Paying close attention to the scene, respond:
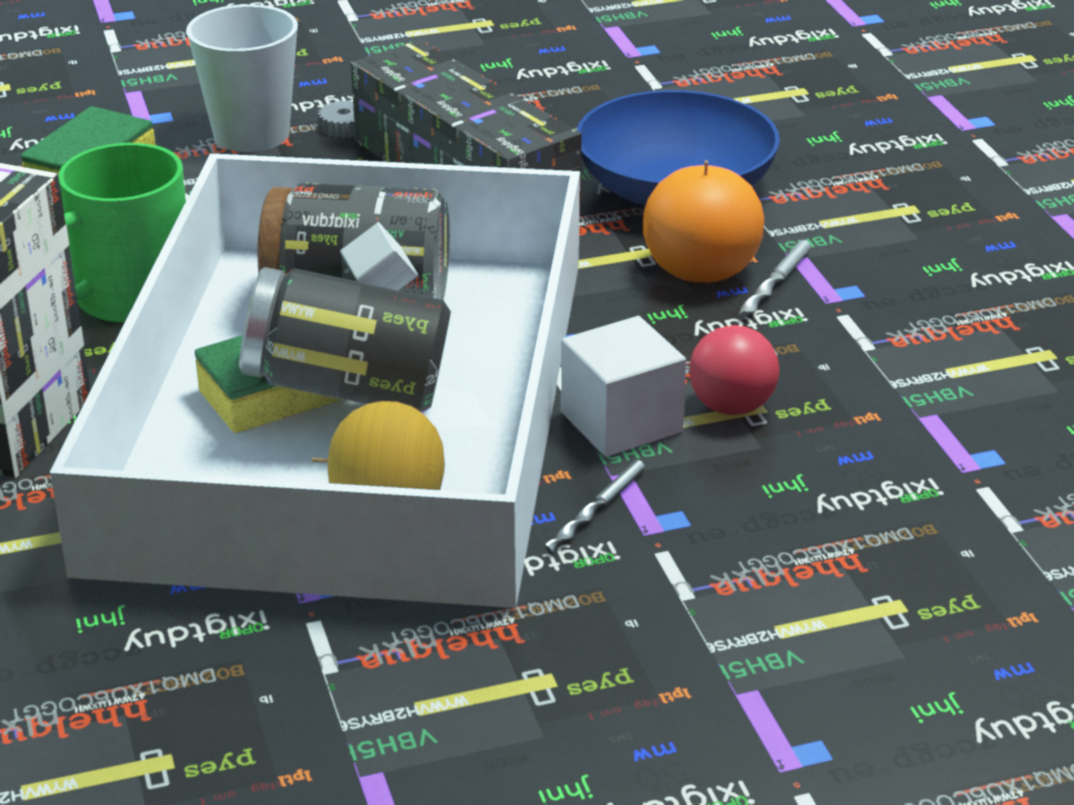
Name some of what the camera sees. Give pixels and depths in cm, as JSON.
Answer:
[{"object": "ball", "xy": [734, 370], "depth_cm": 132.1}, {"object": "box", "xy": [453, 115], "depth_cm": 155.5}]

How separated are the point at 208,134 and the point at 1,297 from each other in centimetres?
46.2

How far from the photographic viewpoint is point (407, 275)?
137.0cm

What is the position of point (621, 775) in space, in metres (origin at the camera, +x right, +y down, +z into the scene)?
(0.043, 0.191, 1.091)

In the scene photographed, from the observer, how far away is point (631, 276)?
4.920 feet

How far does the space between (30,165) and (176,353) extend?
0.836 ft

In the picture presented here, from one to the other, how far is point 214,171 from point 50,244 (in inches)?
8.56

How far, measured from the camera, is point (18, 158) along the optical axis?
1650mm

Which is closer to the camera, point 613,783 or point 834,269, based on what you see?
point 613,783

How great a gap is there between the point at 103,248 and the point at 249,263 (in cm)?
12.4

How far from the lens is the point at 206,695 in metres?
1.142

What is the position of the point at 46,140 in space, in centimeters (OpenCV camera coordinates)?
(-36.6, -19.6, 159.2)

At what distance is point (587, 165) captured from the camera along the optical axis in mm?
1565

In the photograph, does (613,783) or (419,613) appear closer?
(613,783)

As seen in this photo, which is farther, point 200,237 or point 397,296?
point 200,237

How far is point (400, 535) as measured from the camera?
118.1 centimetres

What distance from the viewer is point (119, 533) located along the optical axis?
120.2 centimetres

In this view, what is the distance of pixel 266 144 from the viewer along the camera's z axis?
1.657 metres
